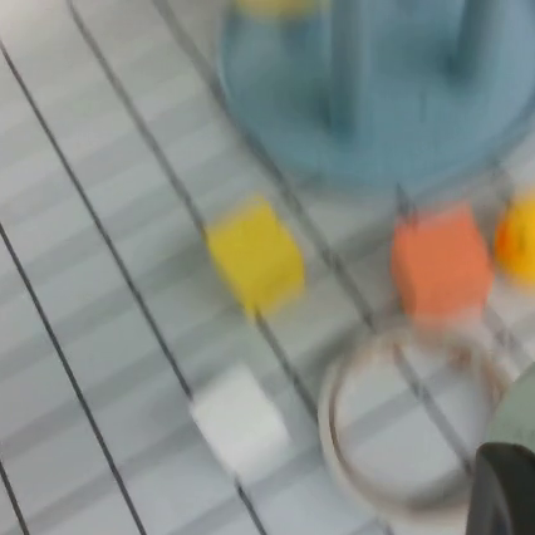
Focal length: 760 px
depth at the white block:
34 cm
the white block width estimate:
3 cm
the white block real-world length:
5 cm
